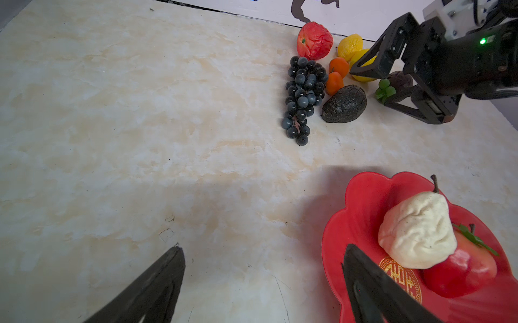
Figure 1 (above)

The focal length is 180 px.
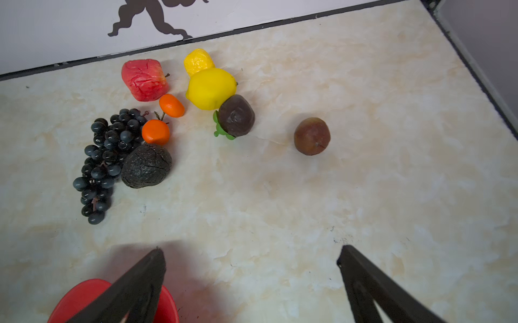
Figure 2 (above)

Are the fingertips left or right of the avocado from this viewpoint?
Right.
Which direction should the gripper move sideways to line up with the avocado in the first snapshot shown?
Right.
